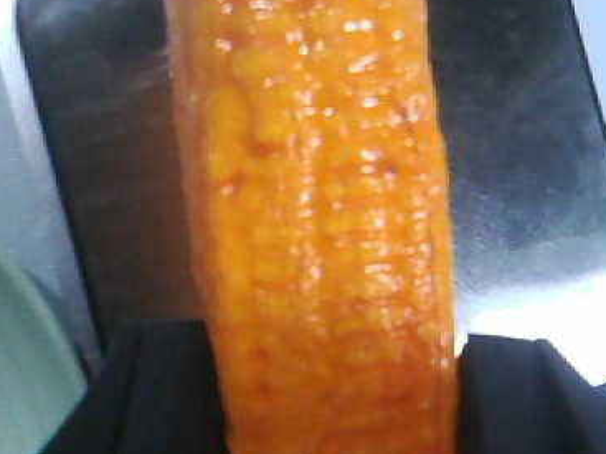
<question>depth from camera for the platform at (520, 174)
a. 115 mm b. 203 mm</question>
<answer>b. 203 mm</answer>
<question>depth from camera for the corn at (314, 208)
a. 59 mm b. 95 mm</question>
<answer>b. 95 mm</answer>
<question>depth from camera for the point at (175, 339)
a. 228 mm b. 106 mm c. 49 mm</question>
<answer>b. 106 mm</answer>
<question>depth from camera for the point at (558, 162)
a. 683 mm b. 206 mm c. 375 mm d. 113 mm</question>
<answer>b. 206 mm</answer>
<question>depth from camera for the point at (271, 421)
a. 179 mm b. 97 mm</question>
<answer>b. 97 mm</answer>
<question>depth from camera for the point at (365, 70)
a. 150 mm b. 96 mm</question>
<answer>b. 96 mm</answer>
